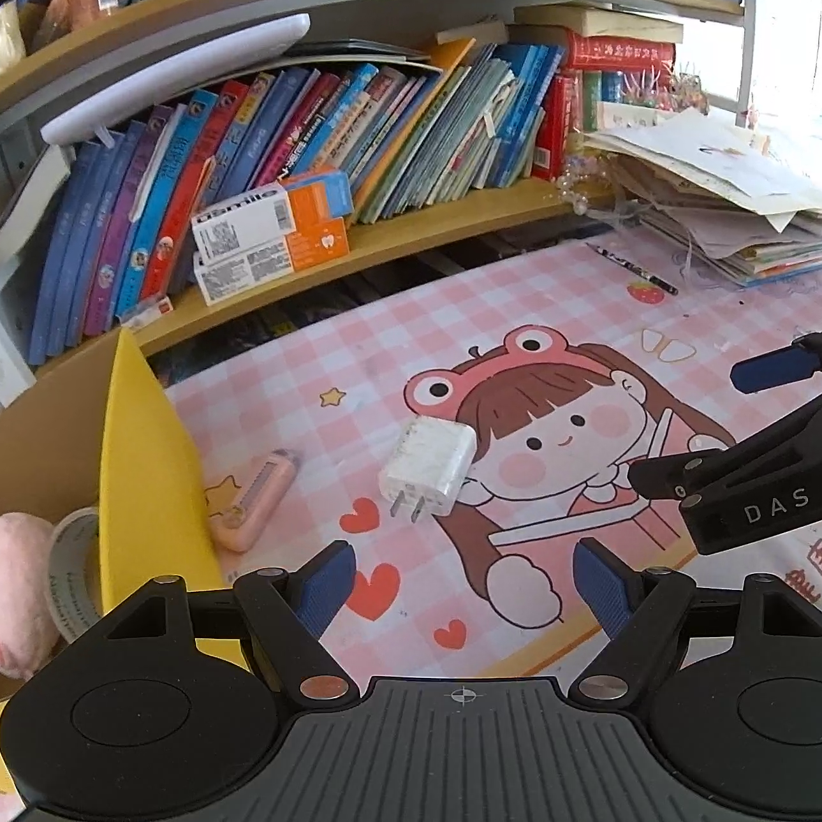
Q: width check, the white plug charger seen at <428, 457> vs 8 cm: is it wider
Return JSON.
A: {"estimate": false}
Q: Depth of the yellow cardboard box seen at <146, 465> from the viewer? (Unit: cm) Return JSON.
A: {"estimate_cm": 20.2}
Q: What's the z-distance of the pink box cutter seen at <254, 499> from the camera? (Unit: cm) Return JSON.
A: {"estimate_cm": 27.2}
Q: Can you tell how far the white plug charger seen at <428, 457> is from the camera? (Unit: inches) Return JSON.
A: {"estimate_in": 10.7}
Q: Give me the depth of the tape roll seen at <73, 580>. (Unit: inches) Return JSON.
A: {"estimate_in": 7.6}
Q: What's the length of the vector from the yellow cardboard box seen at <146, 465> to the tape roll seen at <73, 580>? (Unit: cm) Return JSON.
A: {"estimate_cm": 9.3}
